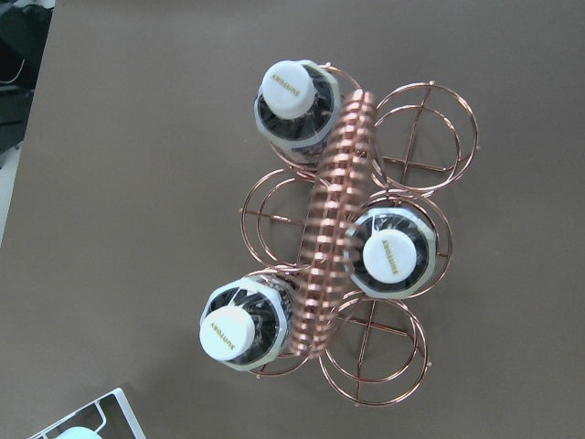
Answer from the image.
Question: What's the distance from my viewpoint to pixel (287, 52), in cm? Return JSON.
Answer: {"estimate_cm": 46.2}

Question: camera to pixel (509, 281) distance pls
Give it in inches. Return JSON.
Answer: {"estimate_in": 16.6}

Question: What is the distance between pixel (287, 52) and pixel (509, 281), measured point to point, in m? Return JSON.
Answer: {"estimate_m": 0.331}

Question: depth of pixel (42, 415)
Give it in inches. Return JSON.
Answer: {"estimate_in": 18.8}

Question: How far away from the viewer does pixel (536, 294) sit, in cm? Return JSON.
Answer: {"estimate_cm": 41.7}

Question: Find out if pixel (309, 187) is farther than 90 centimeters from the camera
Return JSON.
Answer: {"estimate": false}

